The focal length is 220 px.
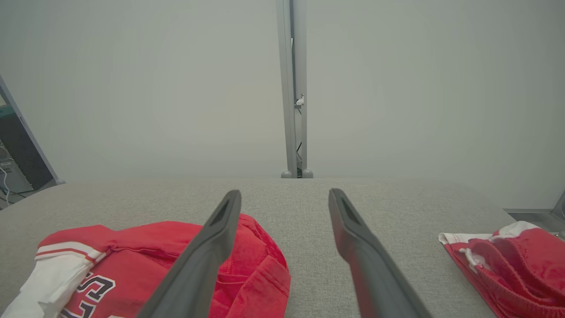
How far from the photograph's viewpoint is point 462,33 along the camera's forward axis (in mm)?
547

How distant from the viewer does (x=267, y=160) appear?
0.78 metres

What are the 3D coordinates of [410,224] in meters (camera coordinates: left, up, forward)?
(-0.192, -0.071, 0.325)

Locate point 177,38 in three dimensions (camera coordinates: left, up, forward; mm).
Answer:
(303, 403, 620)

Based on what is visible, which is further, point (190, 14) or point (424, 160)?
point (424, 160)

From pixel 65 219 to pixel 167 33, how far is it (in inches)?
21.51

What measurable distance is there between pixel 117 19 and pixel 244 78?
39.8 centimetres

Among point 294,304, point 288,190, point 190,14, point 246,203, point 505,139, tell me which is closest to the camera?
point 294,304

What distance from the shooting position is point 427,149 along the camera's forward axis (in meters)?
0.70

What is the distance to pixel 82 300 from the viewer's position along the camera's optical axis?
205 mm

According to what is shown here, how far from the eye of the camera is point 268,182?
1.559 feet

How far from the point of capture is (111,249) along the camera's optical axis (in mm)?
233

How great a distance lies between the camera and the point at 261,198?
0.41 m

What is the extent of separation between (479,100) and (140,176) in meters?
1.19

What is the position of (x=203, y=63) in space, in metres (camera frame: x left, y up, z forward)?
(0.234, 0.342, 0.646)

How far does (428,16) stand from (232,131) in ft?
2.09

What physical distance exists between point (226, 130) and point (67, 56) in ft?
1.79

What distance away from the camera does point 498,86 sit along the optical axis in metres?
0.59

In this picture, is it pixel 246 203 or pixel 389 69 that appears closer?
pixel 246 203

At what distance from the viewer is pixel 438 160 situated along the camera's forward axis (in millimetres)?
716

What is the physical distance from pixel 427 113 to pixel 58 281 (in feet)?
2.80

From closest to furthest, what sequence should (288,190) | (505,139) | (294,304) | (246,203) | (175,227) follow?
(294,304)
(175,227)
(246,203)
(288,190)
(505,139)

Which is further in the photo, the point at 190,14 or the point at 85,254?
the point at 190,14
